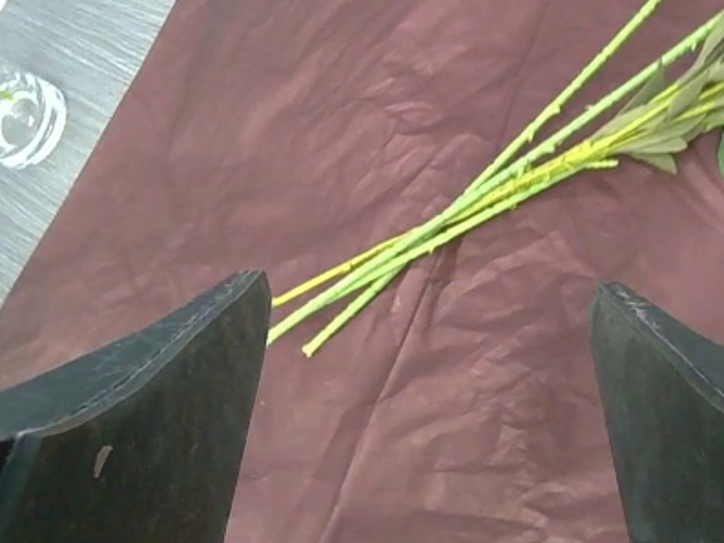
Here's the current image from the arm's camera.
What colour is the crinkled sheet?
Dull reddish-purple
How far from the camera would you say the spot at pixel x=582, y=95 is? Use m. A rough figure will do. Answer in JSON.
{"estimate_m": 0.35}
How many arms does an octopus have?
Eight arms
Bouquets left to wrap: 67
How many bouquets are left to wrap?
There are 67 bouquets left to wrap.
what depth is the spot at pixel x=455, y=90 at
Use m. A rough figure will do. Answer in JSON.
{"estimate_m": 0.38}
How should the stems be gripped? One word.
Gently
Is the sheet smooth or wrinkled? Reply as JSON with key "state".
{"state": "wrinkled"}
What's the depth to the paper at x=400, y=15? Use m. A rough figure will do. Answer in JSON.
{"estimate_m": 0.40}
